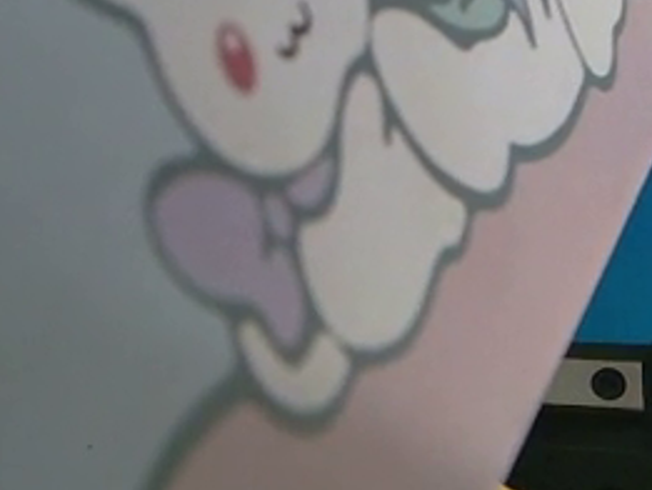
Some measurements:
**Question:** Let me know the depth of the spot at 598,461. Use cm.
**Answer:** Around 18.4 centimeters.

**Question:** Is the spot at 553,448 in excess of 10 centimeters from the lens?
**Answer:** Yes.

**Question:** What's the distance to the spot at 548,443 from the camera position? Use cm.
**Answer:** Around 18.7 centimeters.

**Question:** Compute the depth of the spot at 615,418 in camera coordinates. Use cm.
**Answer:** Around 19.0 centimeters.

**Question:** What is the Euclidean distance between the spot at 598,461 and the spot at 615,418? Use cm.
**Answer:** Around 1.0 centimeters.

